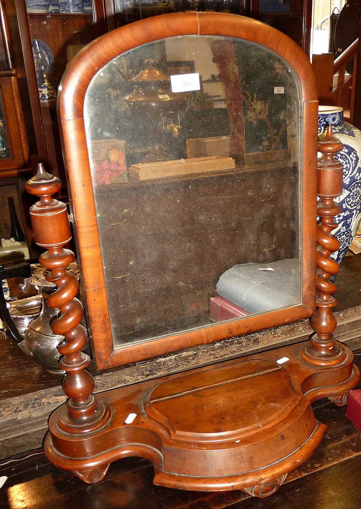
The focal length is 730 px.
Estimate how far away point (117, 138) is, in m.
1.202
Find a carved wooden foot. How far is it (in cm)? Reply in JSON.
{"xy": [265, 487], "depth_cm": 124.7}
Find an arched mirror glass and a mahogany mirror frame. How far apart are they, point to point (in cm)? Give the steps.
Arched mirror glass: at (195, 183), depth ≈ 129.7 cm
Mahogany mirror frame: at (86, 195), depth ≈ 118.8 cm
Gap across the image ≈ 18.3 cm
Depth gap = 129.7 - 118.8 = 10.9 cm
Distance = √(gap across the image² + depth gap²) = √(18.3² + 10.9²) = 21.3 cm
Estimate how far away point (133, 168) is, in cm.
123.6
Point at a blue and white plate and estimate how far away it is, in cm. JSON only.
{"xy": [42, 56], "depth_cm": 224.4}
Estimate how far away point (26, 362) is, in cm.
152.0
